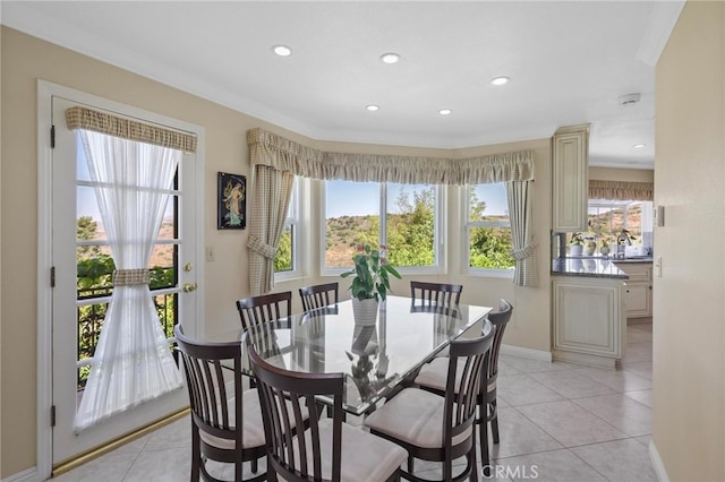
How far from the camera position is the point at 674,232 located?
5.72 ft

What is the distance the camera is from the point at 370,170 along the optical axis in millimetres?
4082

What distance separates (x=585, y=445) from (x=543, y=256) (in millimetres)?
2018

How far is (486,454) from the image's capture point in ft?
6.65

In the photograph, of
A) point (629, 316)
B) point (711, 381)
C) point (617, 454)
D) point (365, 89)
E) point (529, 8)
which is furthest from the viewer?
point (629, 316)

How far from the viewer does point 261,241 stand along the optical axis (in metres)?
3.18

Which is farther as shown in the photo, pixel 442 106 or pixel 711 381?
pixel 442 106

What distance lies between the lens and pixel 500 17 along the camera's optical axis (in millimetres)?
1896

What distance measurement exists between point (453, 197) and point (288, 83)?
2.49 m

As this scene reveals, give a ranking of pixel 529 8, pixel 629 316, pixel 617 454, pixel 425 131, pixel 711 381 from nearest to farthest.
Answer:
pixel 711 381, pixel 529 8, pixel 617 454, pixel 425 131, pixel 629 316

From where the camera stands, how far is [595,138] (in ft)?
14.5

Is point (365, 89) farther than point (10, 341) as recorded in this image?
Yes

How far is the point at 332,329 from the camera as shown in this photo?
228cm

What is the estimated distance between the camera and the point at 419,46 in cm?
221

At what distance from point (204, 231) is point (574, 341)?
3878 millimetres

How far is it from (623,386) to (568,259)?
2.22 metres

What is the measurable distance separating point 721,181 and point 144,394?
3.26m

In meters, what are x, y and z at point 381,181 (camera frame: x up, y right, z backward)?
(0.70, 0.22, -4.12)

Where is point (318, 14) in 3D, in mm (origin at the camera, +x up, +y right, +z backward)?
(1217, -234, -1883)

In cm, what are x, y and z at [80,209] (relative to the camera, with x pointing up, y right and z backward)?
(19, -171, -213)

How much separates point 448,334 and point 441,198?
2.60 m

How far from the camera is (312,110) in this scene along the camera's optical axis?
339 cm

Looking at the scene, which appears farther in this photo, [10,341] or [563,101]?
[563,101]
